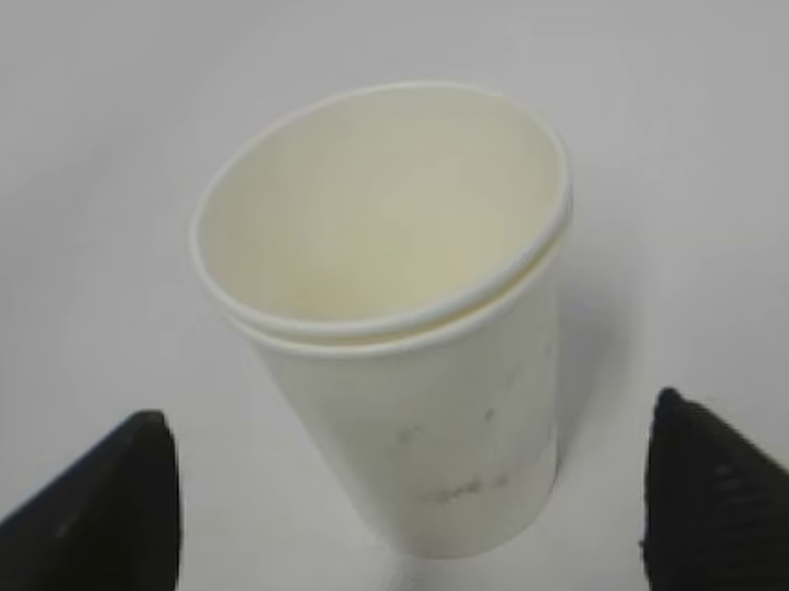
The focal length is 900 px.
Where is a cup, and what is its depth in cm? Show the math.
Position in the image: (380, 238)
Edges: (310, 106), (555, 468)
Size in the image = sqrt((555 - 310)^2 + (468 - 106)^2) = 437 px
Real size: about 9.4 cm
Distance from the camera = focal length * real size / size in the image = 900 * 9.4 / 437 = 19.4 cm
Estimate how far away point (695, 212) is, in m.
0.27
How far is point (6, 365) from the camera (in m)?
0.28
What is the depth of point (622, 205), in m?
0.28
